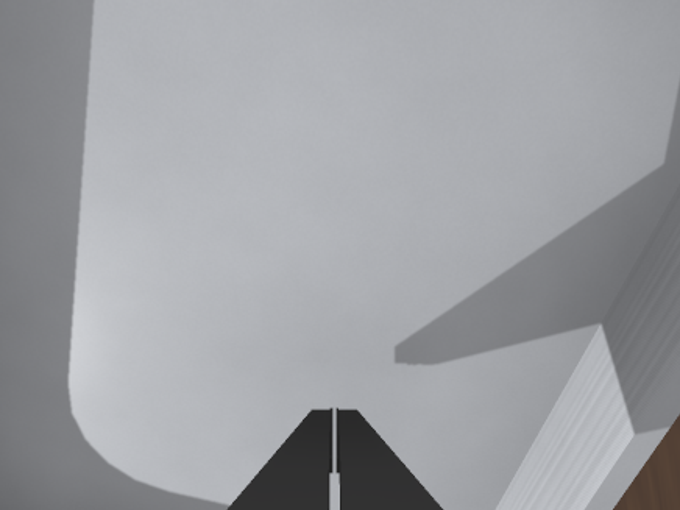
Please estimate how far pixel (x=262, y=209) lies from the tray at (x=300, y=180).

1.3 centimeters

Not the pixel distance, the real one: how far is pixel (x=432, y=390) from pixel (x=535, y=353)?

3.1 centimeters

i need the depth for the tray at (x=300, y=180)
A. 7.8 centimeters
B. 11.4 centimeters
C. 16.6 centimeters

B.

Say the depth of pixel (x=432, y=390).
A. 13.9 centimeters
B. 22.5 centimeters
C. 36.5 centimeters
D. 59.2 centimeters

A.

